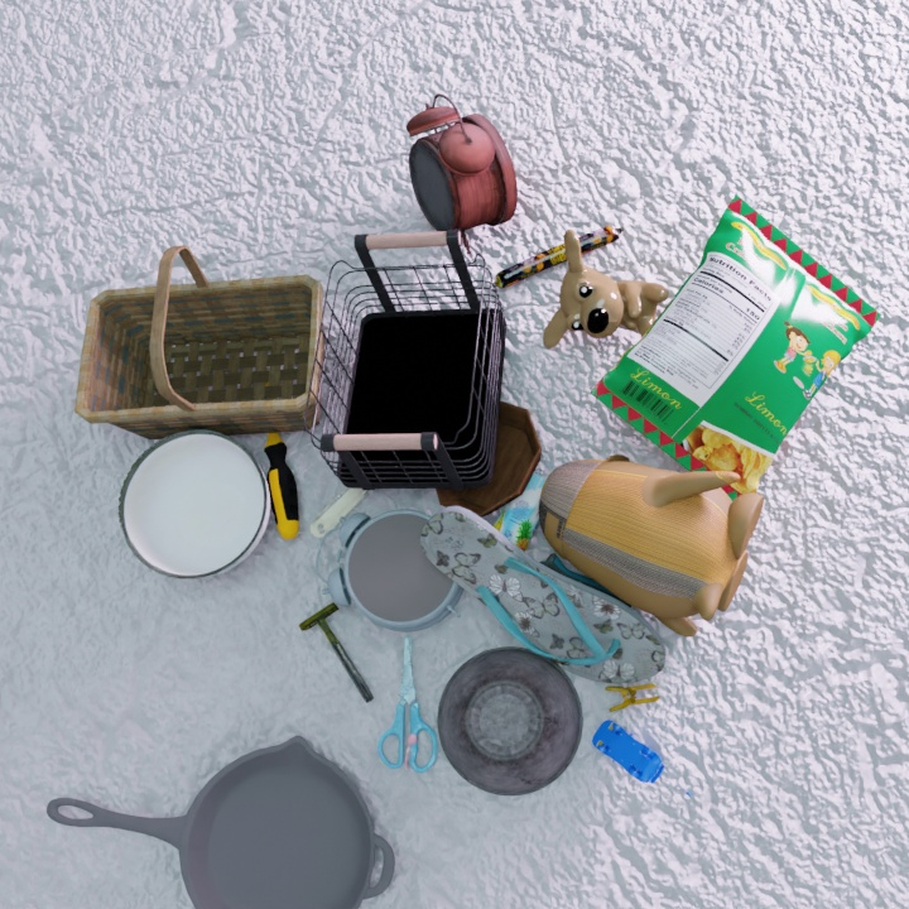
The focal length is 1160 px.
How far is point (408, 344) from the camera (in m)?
1.08
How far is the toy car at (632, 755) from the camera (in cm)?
113.1
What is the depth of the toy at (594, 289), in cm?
119.3
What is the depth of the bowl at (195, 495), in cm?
119.6
